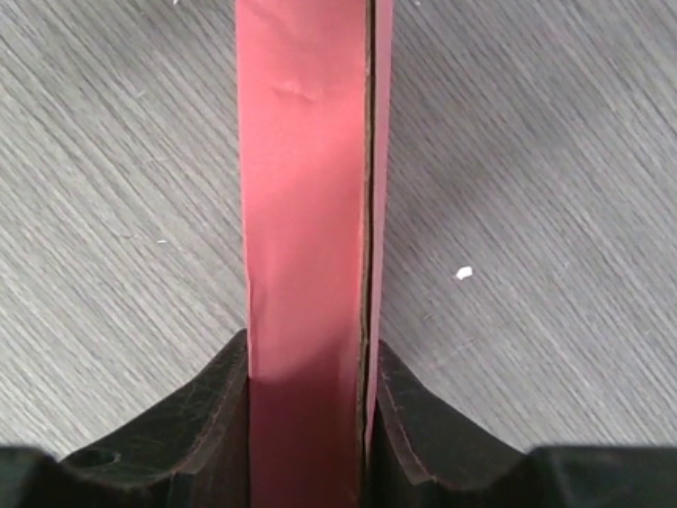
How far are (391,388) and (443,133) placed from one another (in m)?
0.095

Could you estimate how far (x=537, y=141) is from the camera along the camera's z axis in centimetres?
17.7

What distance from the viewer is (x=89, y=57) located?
176mm

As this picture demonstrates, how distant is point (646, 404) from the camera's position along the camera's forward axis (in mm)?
192

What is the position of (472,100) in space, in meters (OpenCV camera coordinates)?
(0.038, -0.043, 0.176)

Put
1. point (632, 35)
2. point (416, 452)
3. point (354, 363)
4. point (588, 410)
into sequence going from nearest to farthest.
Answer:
point (416, 452) → point (354, 363) → point (632, 35) → point (588, 410)

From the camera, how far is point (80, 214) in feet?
0.605

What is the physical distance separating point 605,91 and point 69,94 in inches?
6.05

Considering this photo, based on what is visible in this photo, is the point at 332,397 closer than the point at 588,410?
Yes

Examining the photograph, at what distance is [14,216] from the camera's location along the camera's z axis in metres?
0.185

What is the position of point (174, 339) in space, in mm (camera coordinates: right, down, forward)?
(-52, 27, 191)

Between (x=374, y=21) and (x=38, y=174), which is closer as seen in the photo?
(x=374, y=21)

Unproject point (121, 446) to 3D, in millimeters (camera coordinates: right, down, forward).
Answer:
(-28, 25, 77)

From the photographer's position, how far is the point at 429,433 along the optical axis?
0.085 m

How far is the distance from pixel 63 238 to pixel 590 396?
0.561ft

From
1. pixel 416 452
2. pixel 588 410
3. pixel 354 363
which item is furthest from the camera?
pixel 588 410

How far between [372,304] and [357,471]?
0.029 meters

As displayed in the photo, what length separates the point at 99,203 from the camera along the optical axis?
184mm

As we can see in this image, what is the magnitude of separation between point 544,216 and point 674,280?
0.145ft

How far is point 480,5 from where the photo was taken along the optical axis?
17.1cm

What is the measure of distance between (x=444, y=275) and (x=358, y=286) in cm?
8.8

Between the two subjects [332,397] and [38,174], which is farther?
[38,174]

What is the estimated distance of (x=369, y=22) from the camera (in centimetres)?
9.4
